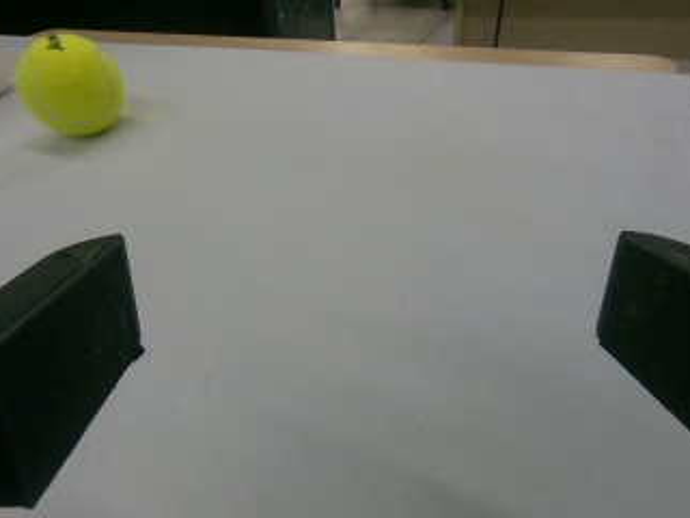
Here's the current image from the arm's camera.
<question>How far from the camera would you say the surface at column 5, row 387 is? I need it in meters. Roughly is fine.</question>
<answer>About 0.06m from the camera.</answer>
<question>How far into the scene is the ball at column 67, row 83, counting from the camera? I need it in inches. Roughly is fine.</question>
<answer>Estimated at 12in.</answer>
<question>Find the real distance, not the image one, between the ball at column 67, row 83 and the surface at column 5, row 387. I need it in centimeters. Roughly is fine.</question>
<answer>Around 30cm.</answer>
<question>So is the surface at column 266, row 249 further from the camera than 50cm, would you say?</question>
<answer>no</answer>
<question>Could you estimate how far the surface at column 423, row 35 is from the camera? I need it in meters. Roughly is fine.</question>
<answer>It's 2.61m away.</answer>
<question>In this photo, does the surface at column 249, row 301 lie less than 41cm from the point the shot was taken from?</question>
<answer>yes</answer>
